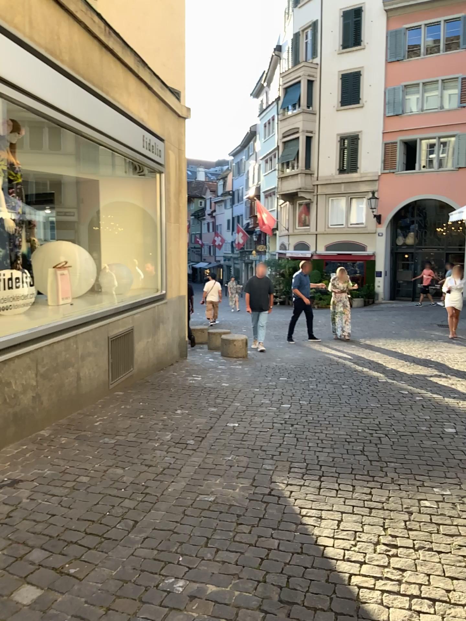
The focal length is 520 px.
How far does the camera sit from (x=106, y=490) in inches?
126

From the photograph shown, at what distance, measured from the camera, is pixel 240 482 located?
11.2ft

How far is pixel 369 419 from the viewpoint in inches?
191

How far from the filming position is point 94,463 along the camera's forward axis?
3.62 meters

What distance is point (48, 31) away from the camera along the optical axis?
4340 mm

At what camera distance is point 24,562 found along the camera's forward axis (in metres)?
2.34

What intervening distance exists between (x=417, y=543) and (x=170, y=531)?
1279 millimetres

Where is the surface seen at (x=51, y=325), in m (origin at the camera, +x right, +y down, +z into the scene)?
(-1.56, 0.18, 4.46)

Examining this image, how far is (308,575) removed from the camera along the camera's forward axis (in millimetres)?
2354

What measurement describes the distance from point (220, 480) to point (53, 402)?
1.86m

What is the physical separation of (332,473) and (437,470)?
75cm

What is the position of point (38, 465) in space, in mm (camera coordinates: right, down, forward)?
(-1301, 1092, 3492)

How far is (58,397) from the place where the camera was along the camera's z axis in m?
4.59

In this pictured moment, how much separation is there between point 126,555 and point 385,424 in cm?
293

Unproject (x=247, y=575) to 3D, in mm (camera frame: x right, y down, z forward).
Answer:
(70, 1224, 2338)

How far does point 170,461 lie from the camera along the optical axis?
376 centimetres
